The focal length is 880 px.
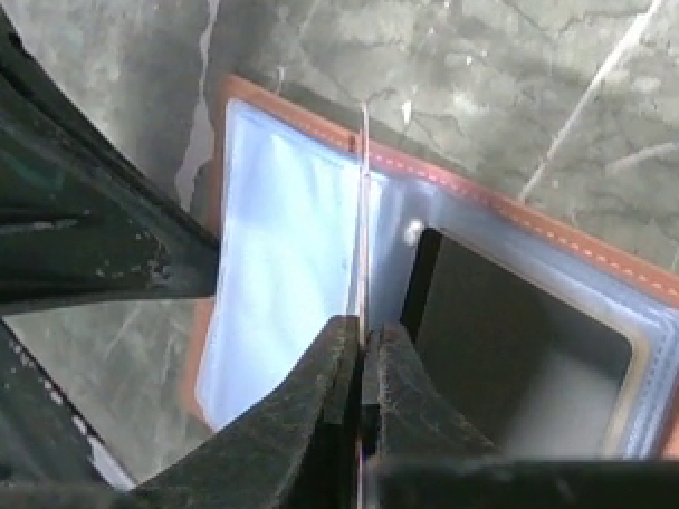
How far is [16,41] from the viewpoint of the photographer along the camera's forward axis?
237mm

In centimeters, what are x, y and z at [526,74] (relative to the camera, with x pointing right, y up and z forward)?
(3.7, 3.6, 17.1)

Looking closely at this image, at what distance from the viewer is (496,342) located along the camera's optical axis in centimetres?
17.5

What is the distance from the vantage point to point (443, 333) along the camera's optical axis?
18.6cm

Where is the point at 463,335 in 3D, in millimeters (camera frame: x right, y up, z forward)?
(26, -17, 182)

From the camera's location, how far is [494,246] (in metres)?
0.176

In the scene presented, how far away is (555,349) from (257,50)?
120 millimetres

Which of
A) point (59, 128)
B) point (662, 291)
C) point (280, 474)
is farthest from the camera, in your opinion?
point (59, 128)

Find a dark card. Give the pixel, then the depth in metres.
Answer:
[521,338], 0.171 metres

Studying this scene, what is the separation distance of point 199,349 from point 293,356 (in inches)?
2.29

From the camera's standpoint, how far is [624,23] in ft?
0.503

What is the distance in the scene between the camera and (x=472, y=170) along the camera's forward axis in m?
0.184

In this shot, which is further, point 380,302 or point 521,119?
point 380,302

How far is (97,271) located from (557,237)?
12.9 cm

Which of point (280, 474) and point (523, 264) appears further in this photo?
point (523, 264)

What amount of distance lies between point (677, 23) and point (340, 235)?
0.092m

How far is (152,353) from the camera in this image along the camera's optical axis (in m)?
0.299

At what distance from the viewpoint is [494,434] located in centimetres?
17.6
